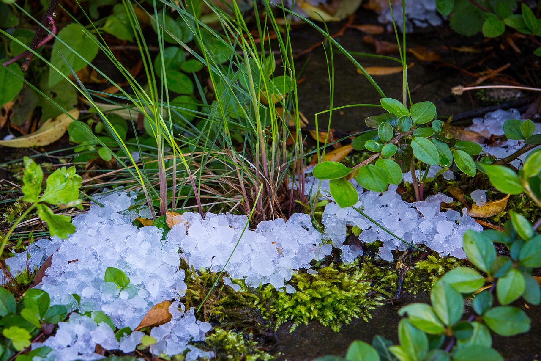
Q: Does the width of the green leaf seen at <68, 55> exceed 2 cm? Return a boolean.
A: True
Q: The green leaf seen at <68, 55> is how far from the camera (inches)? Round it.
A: Approximately 17 in.
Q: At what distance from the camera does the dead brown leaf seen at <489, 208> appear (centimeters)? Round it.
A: Close to 36 cm.
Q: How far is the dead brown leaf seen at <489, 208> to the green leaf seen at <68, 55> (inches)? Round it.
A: I get 13 in.
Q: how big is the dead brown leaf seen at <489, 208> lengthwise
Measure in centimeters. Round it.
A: 3 cm, roughly.
